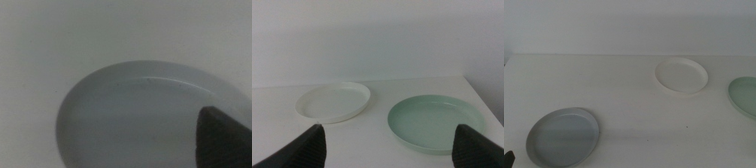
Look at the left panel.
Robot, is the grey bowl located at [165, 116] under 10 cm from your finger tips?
no

